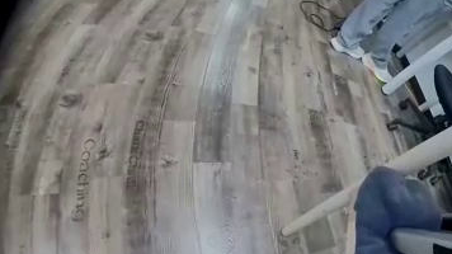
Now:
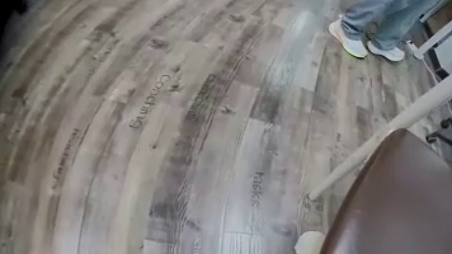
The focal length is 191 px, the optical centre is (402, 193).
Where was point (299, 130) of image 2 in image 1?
[251, 159]
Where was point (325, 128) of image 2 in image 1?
[279, 148]
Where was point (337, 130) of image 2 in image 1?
[292, 146]
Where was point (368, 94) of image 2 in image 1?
[319, 91]
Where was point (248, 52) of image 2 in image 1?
[173, 77]
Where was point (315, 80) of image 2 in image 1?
[256, 91]
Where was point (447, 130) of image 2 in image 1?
[406, 111]
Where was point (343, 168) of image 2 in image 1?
[316, 214]
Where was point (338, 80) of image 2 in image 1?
[282, 83]
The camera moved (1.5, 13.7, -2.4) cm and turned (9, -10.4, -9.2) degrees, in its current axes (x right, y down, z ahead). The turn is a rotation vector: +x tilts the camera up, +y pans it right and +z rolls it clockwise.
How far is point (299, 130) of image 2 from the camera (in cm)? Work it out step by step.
Match in image 1: (251, 159)
Lens distortion: too large to triangulate
Depth by eye ≈ 60.1 cm
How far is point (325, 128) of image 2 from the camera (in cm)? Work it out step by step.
Match in image 1: (279, 148)
Lens distortion: too large to triangulate
Depth by eye ≈ 68.3 cm
